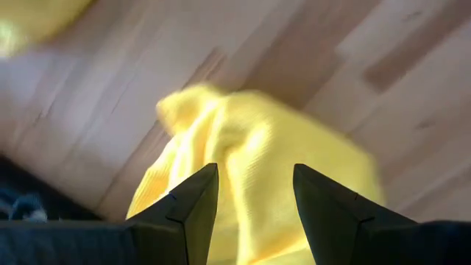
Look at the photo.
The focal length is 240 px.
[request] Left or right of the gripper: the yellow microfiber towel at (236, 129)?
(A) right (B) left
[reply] B
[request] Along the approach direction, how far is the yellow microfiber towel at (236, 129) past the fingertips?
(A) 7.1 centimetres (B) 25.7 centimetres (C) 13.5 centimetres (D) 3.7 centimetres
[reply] D
